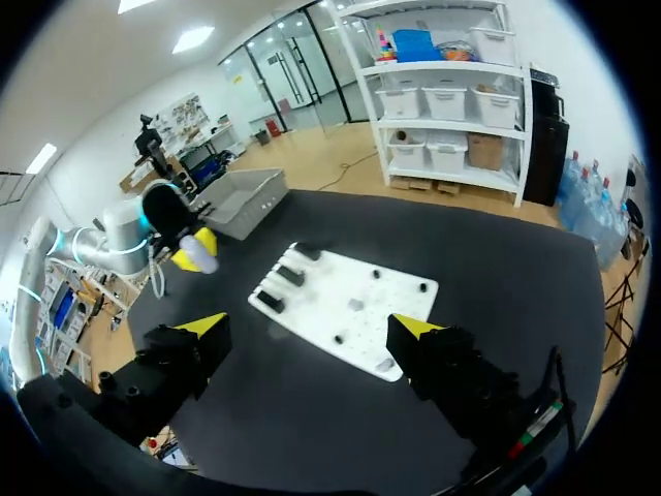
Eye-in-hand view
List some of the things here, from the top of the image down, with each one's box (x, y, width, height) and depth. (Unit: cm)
- white storage bin: [422, 83, 45, 38], 98.7 cm
- white storage bin: [375, 86, 45, 33], 118.6 cm
- white metal shelf: [377, 114, 149, 27], 118.3 cm
- white storage bin: [388, 130, 39, 41], 146.2 cm
- white storage bin: [427, 131, 41, 43], 124.2 cm
- brown cardboard box: [468, 133, 36, 38], 115.9 cm
- brown cardboard box: [120, 155, 70, 39], 250.1 cm
- white metal shelf: [388, 158, 132, 35], 148.3 cm
- gray plastic crate: [195, 168, 93, 72], 74.5 cm
- white plastic board: [248, 244, 190, 137], 32.3 cm

